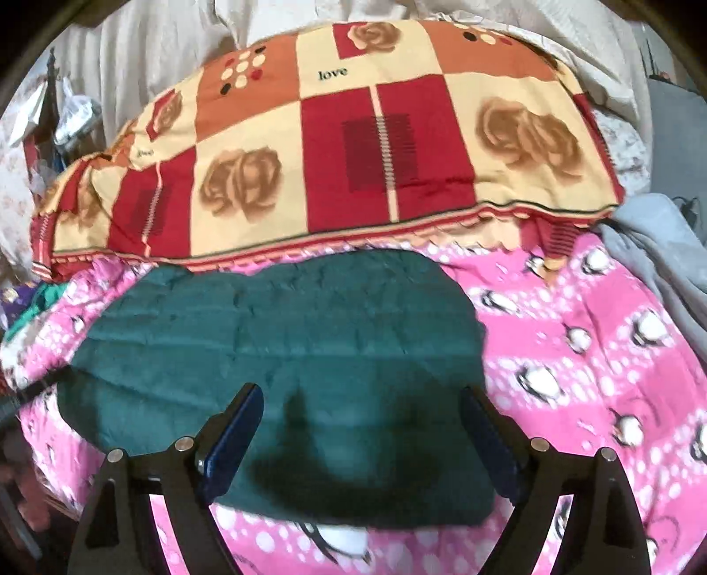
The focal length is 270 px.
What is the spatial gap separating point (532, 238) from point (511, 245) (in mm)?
43

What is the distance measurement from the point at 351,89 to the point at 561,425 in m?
0.568

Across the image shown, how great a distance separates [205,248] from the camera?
0.477m

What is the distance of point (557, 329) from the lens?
281 millimetres

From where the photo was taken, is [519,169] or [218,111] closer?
[519,169]

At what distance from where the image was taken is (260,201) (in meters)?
0.434

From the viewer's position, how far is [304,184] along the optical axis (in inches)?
16.36

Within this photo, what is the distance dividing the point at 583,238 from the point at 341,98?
0.462 m

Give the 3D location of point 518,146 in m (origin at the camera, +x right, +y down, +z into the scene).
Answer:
(0.263, -0.272, 0.323)

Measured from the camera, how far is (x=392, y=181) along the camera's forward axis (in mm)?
390

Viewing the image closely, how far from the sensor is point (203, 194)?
460mm

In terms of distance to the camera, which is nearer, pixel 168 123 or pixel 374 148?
pixel 374 148

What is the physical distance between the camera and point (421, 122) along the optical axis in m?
0.359

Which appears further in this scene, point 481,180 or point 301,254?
point 301,254

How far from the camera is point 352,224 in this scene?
418mm

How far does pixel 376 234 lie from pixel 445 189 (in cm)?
13.2

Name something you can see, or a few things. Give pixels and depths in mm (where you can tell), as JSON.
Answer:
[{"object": "pink bedspread", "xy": [575, 354], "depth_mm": 242}, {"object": "patterned pillow", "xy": [327, 146], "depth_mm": 397}, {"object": "green garment", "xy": [274, 345]}]

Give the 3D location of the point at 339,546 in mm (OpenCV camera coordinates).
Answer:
(-12, 157, 134)
